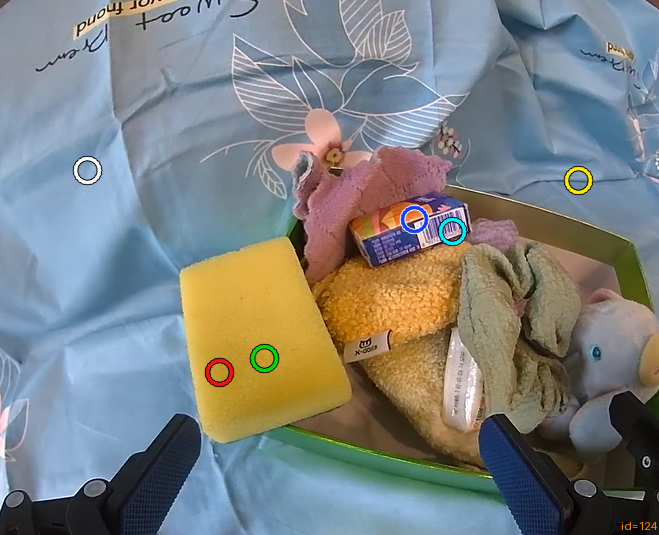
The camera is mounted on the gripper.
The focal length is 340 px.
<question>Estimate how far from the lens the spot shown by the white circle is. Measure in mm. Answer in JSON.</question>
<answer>{"estimate_mm": 187}</answer>
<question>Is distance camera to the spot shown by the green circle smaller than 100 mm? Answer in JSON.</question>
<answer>{"estimate": false}</answer>
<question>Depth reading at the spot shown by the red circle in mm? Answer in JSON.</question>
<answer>{"estimate_mm": 127}</answer>
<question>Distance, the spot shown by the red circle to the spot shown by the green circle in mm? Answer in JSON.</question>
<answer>{"estimate_mm": 20}</answer>
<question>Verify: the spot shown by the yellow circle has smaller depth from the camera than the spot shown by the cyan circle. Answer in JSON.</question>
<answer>{"estimate": false}</answer>
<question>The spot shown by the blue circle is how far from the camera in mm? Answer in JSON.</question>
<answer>{"estimate_mm": 201}</answer>
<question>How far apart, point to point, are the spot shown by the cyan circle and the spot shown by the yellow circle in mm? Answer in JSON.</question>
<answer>{"estimate_mm": 330}</answer>
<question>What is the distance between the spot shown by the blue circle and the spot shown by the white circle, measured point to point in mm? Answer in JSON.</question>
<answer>{"estimate_mm": 227}</answer>
